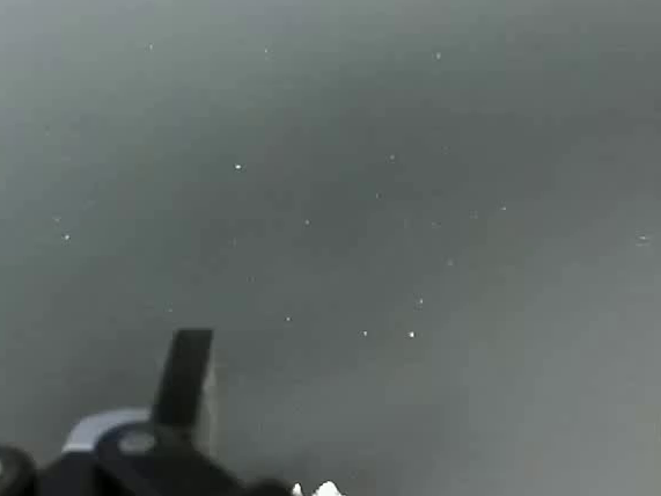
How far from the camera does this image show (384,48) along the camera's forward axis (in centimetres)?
54.1

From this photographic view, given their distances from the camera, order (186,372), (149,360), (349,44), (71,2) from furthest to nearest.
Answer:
(149,360) → (349,44) → (71,2) → (186,372)

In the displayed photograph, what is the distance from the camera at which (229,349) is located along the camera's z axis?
59.9 cm

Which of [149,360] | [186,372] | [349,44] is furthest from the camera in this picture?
[149,360]

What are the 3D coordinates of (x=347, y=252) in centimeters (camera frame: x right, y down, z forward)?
(1.1, 0.3, 58.6)

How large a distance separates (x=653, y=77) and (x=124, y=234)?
36.5 cm

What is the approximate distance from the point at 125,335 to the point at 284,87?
0.203 m

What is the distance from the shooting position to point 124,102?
0.528 metres

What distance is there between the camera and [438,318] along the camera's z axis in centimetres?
61.6

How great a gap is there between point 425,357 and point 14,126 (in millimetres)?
326

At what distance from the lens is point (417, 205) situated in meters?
0.582

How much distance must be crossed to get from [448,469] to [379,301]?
0.160 meters

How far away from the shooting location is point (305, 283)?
59.0 cm

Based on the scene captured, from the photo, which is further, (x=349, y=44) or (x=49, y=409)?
(x=49, y=409)

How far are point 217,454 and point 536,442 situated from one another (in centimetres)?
24.9

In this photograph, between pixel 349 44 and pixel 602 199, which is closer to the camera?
pixel 349 44

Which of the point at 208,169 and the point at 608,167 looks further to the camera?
the point at 608,167

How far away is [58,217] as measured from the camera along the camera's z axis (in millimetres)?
547

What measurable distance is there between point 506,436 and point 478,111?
10.13 inches

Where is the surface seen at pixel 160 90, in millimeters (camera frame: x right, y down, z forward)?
(-107, -98, 529)

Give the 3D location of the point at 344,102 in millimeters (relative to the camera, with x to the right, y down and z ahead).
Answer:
(8, -93, 549)

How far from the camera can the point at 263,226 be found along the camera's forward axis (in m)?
0.570

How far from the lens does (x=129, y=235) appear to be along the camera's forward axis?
55.9 cm
